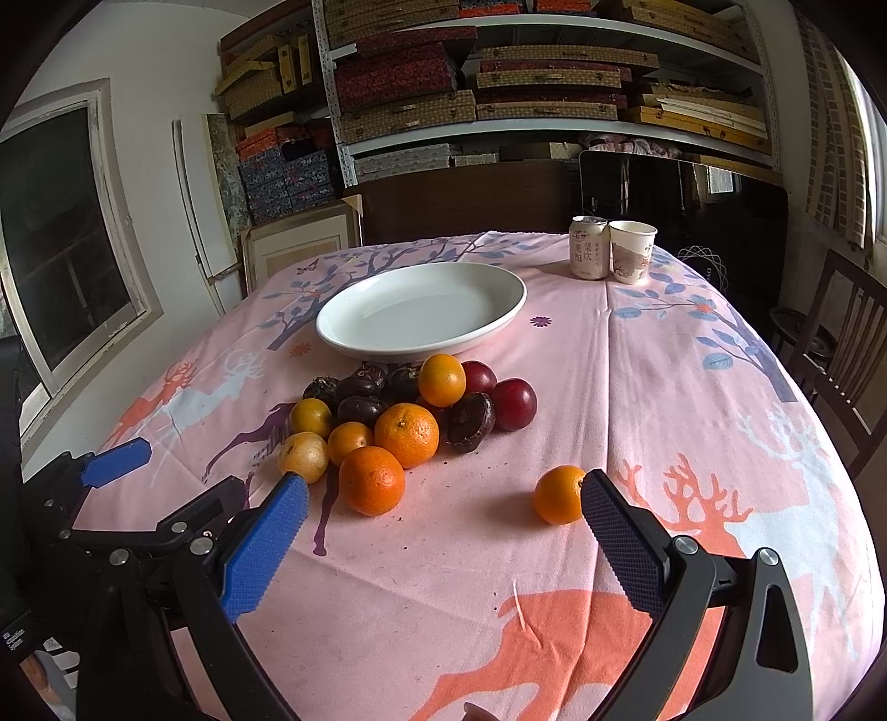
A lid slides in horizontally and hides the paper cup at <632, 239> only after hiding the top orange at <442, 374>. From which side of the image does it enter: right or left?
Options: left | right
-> left
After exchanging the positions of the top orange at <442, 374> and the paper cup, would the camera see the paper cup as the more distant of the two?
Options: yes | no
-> no
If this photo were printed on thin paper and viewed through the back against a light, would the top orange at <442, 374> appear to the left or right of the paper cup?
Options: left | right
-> right
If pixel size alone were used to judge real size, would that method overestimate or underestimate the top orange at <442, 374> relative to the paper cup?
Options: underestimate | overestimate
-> overestimate
